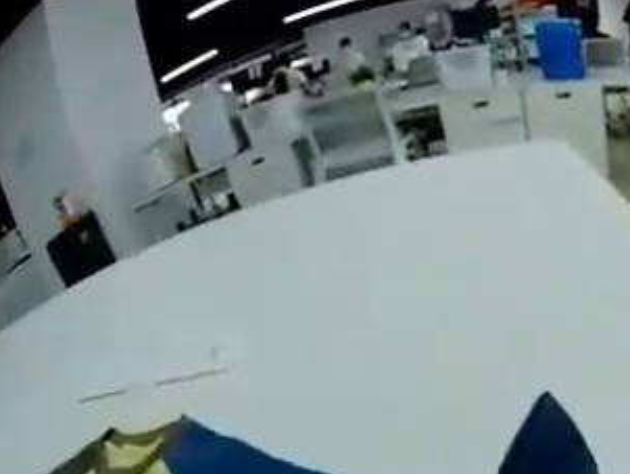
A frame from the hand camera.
For this photo, is the point at column 401, row 454 or the point at column 217, row 291 closer to the camera?
=> That's the point at column 401, row 454.
Which of the point at column 130, row 201 and the point at column 526, row 15 is at the greater distance from the camera?
=> the point at column 526, row 15
From this vantage point, how far off is the point at column 142, row 458, in centimeters?
=> Somewhere near 35.4 centimetres.
How far is the point at column 547, row 385 from where the picture was taken, in centimeters?
=> Estimated at 25.0 centimetres.
Depth reading at the point at column 380, row 310, in centimeters?
=> Estimated at 41.9 centimetres.
